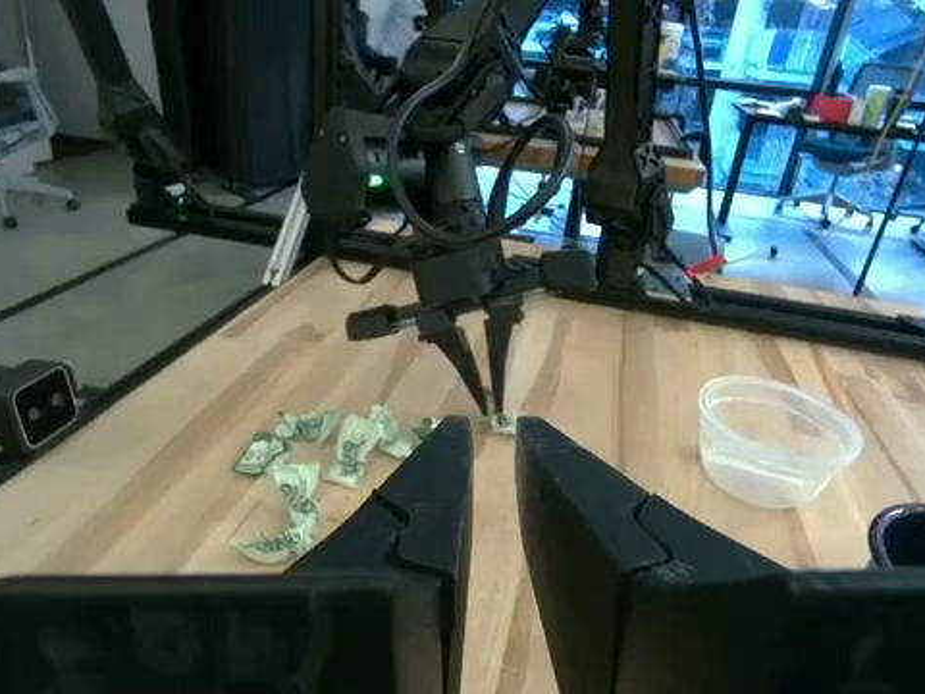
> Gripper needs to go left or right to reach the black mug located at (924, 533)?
Right.
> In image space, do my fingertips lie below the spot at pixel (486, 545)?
No.
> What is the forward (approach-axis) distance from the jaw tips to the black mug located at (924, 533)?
Approximately 5.8 in.
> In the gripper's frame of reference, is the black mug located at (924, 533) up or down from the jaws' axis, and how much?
5.1 in down.
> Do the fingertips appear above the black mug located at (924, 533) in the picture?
Yes.
